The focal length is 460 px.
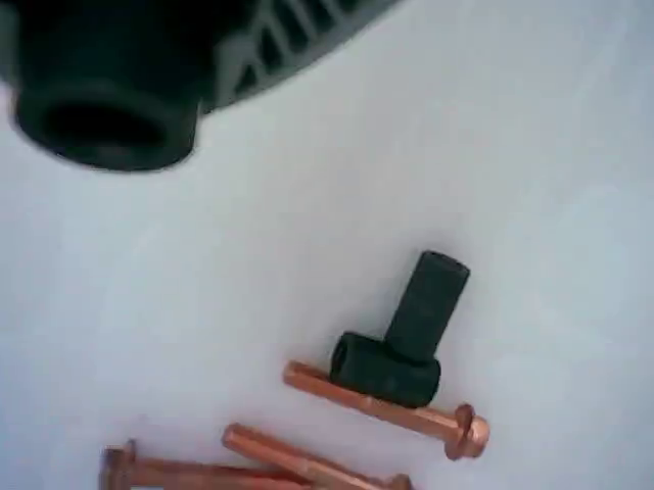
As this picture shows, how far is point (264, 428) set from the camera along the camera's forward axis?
279 millimetres

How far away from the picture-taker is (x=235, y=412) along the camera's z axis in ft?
0.922

